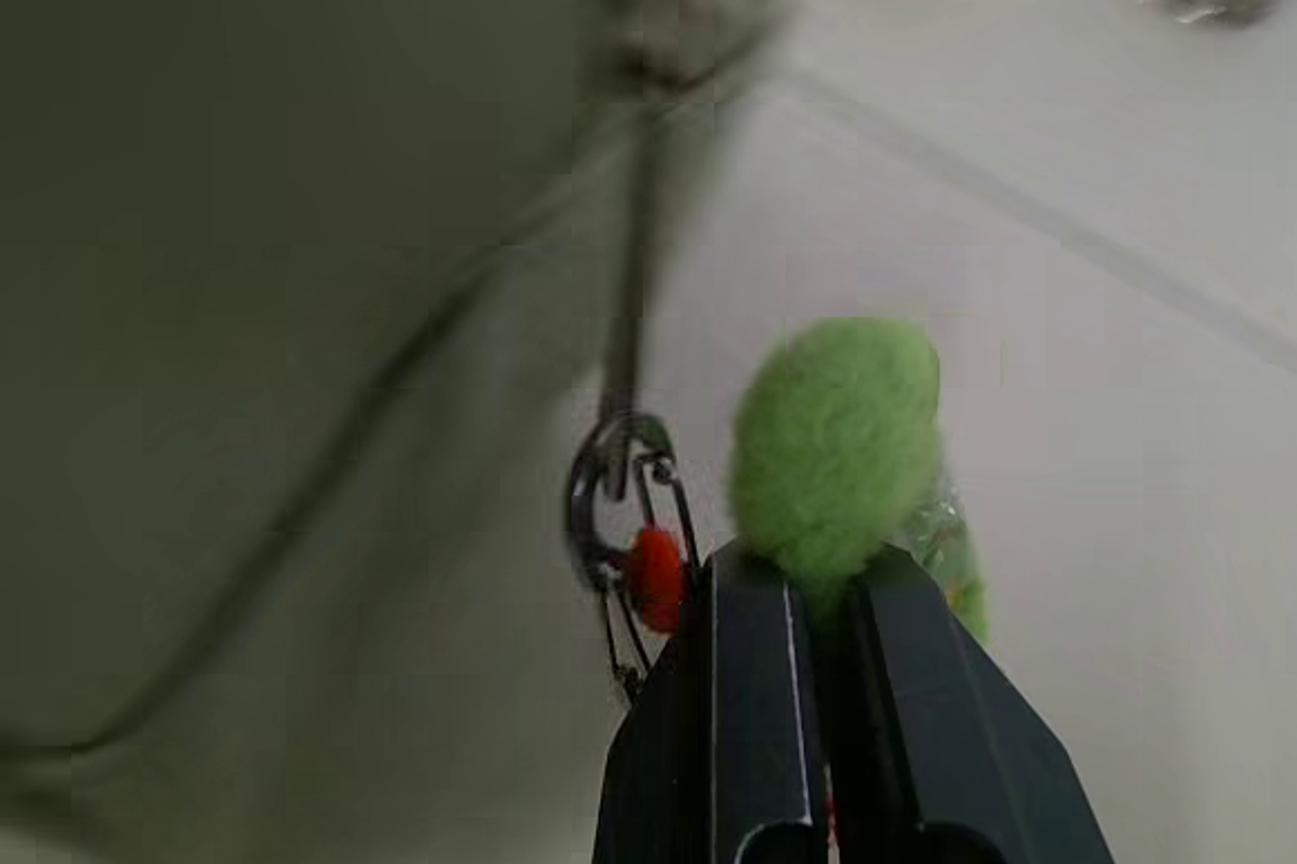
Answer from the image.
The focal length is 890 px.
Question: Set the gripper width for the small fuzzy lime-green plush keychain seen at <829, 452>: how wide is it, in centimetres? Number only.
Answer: 2.1

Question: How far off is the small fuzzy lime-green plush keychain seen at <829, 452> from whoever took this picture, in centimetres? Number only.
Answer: 8.4

